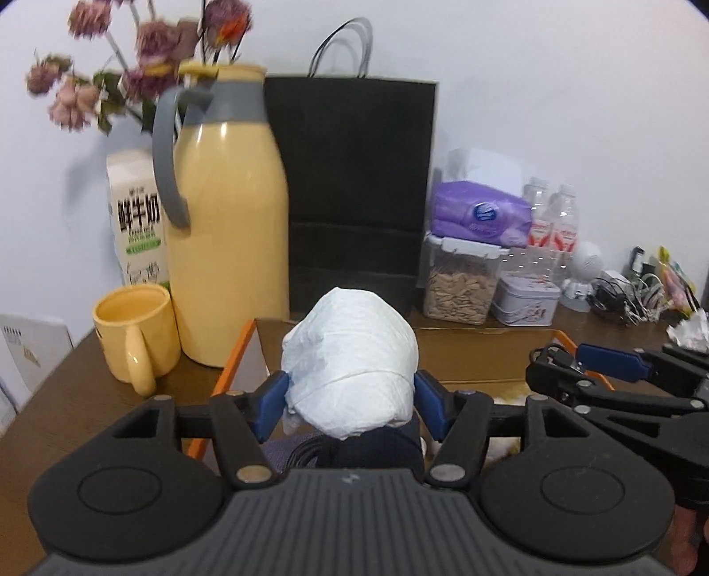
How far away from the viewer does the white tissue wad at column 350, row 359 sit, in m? 0.128
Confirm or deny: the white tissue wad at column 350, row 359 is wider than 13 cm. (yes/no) No
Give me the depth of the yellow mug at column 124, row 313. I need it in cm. 32.3
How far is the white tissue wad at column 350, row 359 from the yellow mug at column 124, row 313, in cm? 33.2
